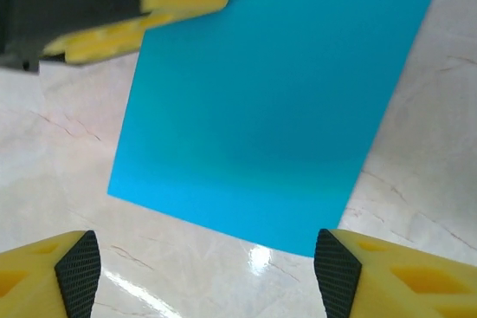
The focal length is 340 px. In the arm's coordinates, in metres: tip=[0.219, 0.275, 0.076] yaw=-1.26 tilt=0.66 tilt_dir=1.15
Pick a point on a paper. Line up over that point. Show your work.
Paper: pixel (292, 74)
Going straight down, the gripper lands at: (274, 198)
Offset right in the picture ≈ 0.008 m
Offset up in the picture ≈ 0.051 m
Picture right, in the arm's axes = (cos(yaw), sin(yaw)) = (cos(-1.26), sin(-1.26)) = (0.306, -0.952)
Picture up, in the arm's axes = (-sin(yaw), cos(yaw)) = (0.952, 0.306)
Move = offset right × picture right + offset up × picture up = 0.008 × (0.306, -0.952) + 0.051 × (0.952, 0.306) = (0.051, 0.008) m
Goal = tip + move = (0.219, 0.275) + (0.051, 0.008) = (0.270, 0.283) m
Distance to move = √(0.051² + 0.008²) = 0.052 m
Lined up before the move (within 0.02 m)? 0.052 ≥ 0.02, so no
